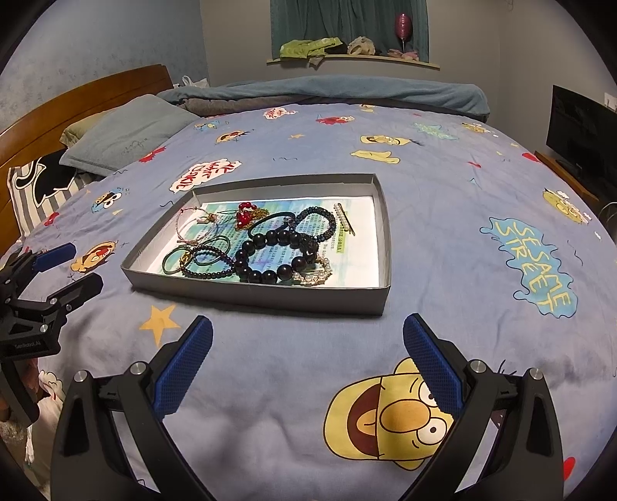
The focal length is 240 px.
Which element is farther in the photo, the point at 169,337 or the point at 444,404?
the point at 169,337

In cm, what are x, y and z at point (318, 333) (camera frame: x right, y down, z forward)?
(1.0, 6.2, 17.5)

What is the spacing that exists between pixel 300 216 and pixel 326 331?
16.1 cm

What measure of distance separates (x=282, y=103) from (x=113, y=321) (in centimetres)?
115.9

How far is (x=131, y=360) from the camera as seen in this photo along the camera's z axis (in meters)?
0.180

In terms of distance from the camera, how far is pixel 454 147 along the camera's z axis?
1.545 ft

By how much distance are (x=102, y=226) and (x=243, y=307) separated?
0.435 meters

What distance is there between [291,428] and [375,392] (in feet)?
0.223

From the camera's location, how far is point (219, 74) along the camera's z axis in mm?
1818

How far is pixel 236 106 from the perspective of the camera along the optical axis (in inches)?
40.30

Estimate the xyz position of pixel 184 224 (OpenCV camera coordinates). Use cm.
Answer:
(-18.9, -4.5, 33.7)

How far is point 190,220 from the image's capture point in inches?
13.41

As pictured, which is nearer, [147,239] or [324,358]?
[324,358]

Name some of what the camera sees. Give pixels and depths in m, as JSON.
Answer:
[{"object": "printed blue-green paper", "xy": [347, 265], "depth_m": 0.225}, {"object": "pearl hair clip", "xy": [344, 218], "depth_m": 0.280}]

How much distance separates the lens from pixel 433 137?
1.735 feet

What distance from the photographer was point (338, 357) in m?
0.160

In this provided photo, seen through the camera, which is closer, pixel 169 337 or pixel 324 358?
pixel 324 358

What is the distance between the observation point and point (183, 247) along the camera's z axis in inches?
11.27
